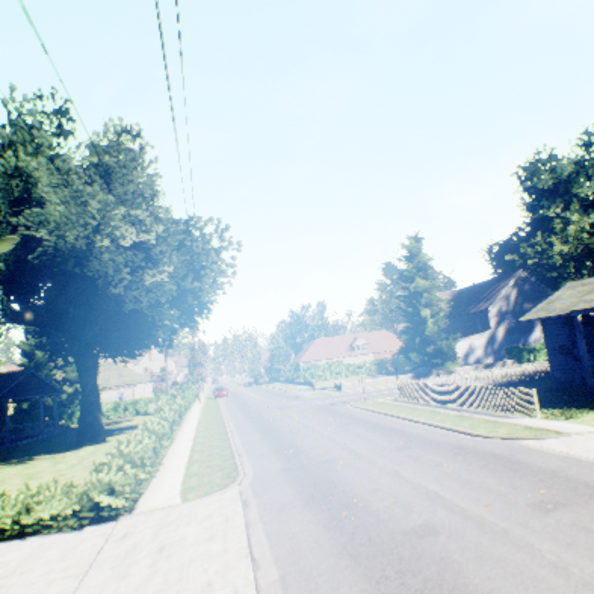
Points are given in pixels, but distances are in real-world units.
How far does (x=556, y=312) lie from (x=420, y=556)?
24.2 meters

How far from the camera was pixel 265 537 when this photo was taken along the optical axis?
10451mm

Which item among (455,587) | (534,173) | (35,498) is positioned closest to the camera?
(455,587)

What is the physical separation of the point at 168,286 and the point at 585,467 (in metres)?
22.6

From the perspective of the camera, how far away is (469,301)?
65.0 meters

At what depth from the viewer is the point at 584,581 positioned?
6995 millimetres

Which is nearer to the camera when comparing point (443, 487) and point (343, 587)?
point (343, 587)

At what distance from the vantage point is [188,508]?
43.9 feet

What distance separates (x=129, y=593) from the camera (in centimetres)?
853

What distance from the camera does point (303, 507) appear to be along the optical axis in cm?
1223

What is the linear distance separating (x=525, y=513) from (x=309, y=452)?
1055 centimetres

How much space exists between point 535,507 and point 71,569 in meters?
9.78

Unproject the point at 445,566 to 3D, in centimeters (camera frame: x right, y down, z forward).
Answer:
(246, 445, 803)

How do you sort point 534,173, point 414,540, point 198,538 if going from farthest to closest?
1. point 534,173
2. point 198,538
3. point 414,540

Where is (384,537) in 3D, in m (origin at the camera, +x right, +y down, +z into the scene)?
(1.74, 4.76, 9.61)

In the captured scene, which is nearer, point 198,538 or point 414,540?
point 414,540

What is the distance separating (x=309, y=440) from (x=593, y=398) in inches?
536

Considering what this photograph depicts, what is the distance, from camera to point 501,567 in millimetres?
7729

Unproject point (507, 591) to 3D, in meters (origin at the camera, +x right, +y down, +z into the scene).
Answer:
(3.02, 4.23, 6.97)

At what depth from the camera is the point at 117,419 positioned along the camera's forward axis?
52073mm

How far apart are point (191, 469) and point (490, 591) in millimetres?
13693

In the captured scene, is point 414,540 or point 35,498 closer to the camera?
point 414,540

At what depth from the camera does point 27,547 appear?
11971 mm
